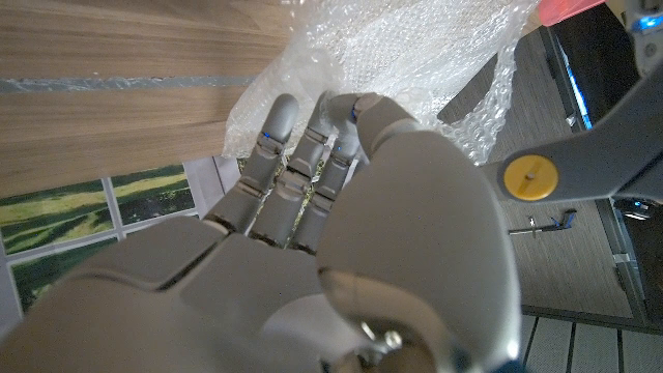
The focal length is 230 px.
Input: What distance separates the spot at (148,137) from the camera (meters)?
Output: 0.322 m.
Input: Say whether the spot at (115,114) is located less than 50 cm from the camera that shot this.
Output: Yep.
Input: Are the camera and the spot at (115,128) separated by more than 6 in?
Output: Yep.
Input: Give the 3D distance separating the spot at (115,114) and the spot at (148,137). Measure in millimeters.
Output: 75 mm.
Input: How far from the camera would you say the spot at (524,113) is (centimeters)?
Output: 149.8 cm.
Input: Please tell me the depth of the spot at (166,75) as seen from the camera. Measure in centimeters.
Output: 22.5 cm.
